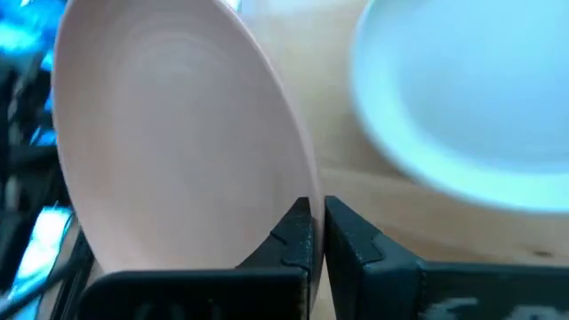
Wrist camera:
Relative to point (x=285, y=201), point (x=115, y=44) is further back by 2.8 cm.
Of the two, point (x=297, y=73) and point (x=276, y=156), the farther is point (x=297, y=73).
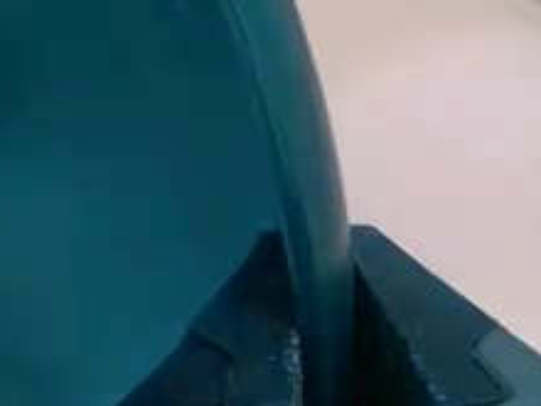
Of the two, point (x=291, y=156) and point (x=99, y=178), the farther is point (x=99, y=178).
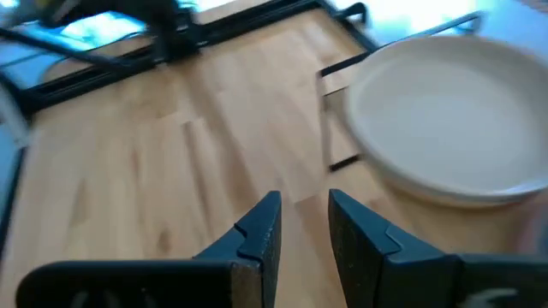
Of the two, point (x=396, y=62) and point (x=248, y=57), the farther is point (x=248, y=57).
